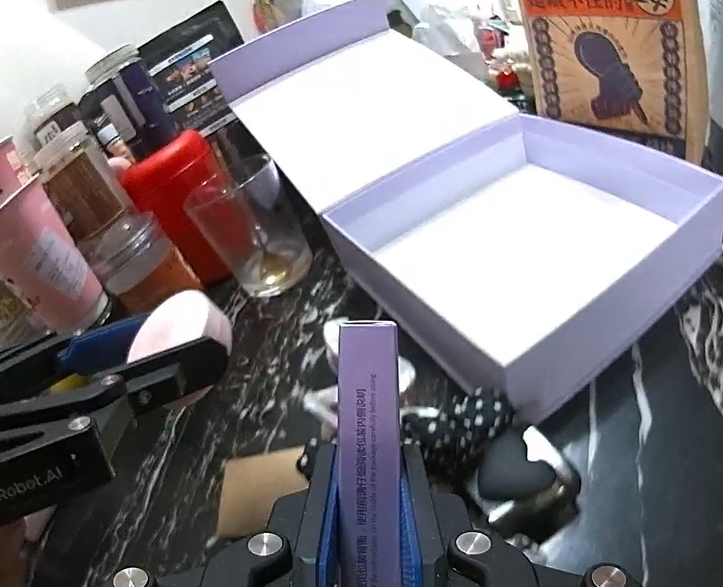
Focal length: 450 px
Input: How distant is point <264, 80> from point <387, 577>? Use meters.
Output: 0.495 m.
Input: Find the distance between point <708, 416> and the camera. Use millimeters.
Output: 172 mm.
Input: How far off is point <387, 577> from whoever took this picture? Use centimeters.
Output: 8.4 cm.
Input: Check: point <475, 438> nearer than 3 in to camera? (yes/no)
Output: No.
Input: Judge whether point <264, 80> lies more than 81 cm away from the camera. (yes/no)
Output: No.
